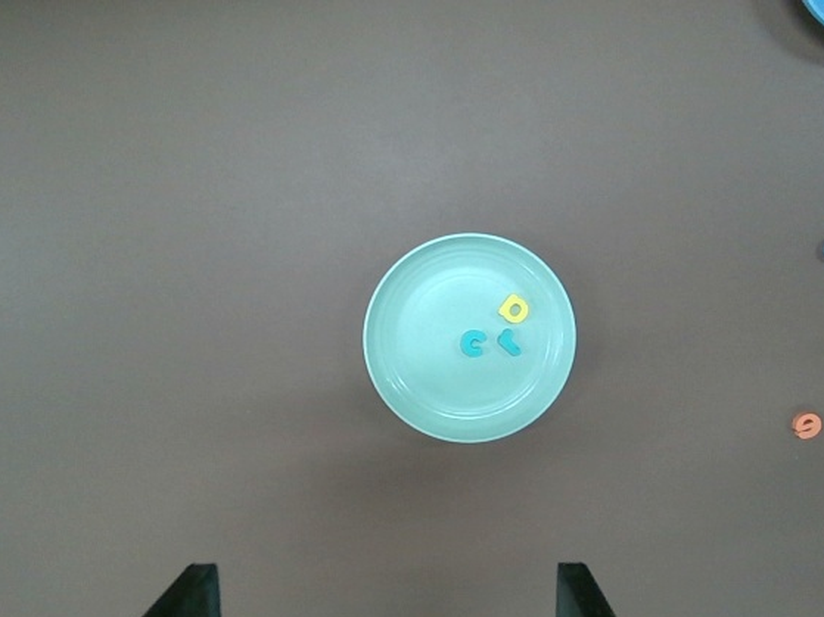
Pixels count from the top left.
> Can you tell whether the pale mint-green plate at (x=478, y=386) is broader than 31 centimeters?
No.
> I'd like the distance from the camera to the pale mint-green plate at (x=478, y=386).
The camera is 55.7 centimeters from the pale mint-green plate at (x=478, y=386).
